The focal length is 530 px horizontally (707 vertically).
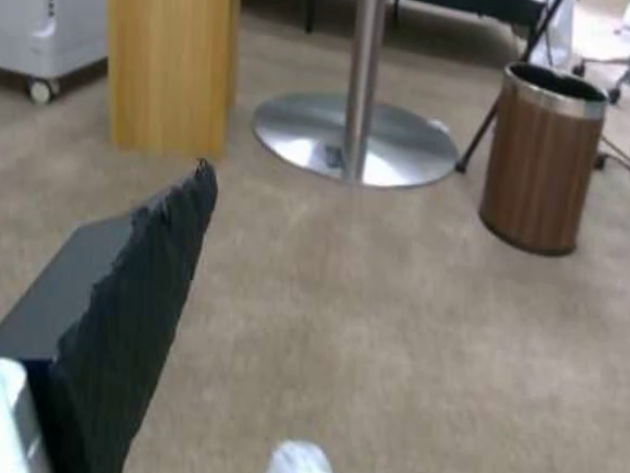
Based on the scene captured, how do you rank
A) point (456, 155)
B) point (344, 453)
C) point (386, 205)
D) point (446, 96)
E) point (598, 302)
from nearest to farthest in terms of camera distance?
point (344, 453), point (598, 302), point (386, 205), point (456, 155), point (446, 96)

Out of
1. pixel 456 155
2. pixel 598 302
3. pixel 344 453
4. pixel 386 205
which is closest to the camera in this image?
pixel 344 453

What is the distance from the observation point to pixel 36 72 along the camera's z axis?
127.9 centimetres

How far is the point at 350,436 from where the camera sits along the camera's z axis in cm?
63.7

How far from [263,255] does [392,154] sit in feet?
1.642

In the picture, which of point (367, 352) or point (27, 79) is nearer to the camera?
point (367, 352)

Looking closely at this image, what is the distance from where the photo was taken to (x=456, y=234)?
104.3cm

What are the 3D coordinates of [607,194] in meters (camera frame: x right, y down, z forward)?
(0.780, -0.081, 1.305)

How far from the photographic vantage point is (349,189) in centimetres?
114.5

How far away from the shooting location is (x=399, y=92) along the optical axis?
1796 millimetres

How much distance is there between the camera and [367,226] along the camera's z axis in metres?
1.028

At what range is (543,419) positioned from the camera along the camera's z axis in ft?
2.230

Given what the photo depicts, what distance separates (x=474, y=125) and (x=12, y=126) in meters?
1.214

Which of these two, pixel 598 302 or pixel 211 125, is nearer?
pixel 598 302

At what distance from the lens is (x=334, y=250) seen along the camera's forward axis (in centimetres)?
95.2

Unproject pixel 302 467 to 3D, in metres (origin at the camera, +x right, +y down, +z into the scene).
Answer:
(-0.009, 0.163, 0.519)

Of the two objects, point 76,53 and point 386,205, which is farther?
point 76,53

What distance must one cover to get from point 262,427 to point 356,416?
11.4 centimetres

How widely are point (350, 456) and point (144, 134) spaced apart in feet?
2.498

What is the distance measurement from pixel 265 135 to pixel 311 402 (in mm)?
706

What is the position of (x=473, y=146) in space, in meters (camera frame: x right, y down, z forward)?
(0.390, -0.165, 1.245)

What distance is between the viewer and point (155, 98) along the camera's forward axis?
1138mm

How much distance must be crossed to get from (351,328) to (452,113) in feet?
3.472
